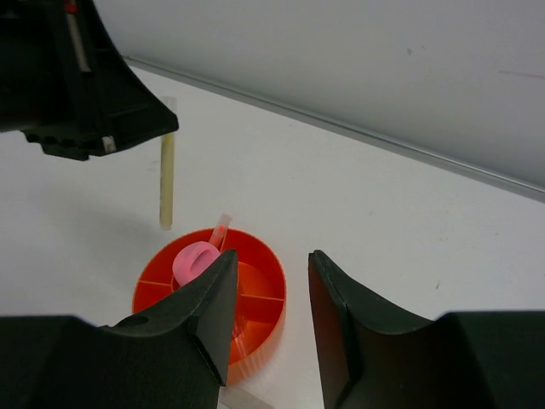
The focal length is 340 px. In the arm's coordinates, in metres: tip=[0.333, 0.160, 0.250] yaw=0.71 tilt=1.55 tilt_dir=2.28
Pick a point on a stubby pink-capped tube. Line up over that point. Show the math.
Stubby pink-capped tube: pixel (194, 262)
Spot straight below the gripper: (281, 388)
Error right in the picture ≈ -0.066 m
Error up in the picture ≈ 0.062 m
Picture right, in the arm's axes = (cos(yaw), sin(yaw)) = (cos(0.71), sin(0.71)) = (0.758, 0.652)
Picture up, in the arm's axes = (-sin(yaw), cos(yaw)) = (-0.652, 0.758)
Move = error right · picture right + error up · picture up = -0.066 · (0.758, 0.652) + 0.062 · (-0.652, 0.758) = (-0.090, 0.004) m
Goal = tip + move = (0.333, 0.160) + (-0.090, 0.004) = (0.243, 0.164) m
Length of the move = √((-0.090)² + 0.004²) = 0.090 m
Already lined up (within 0.02 m)? 0.090 ≥ 0.02, so no
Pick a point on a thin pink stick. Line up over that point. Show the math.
Thin pink stick: pixel (221, 230)
Spot straight below the gripper: (281, 388)
Error right in the picture ≈ -0.060 m
Error up in the picture ≈ 0.134 m
Picture right, in the arm's axes = (cos(yaw), sin(yaw)) = (cos(0.71), sin(0.71)) = (0.758, 0.652)
Picture up, in the arm's axes = (-sin(yaw), cos(yaw)) = (-0.652, 0.758)
Move = error right · picture right + error up · picture up = -0.060 · (0.758, 0.652) + 0.134 · (-0.652, 0.758) = (-0.133, 0.062) m
Goal = tip + move = (0.333, 0.160) + (-0.133, 0.062) = (0.200, 0.222) m
Length of the move = √((-0.133)² + 0.062²) = 0.147 m
Already lined up (within 0.02 m)? 0.147 ≥ 0.02, so no
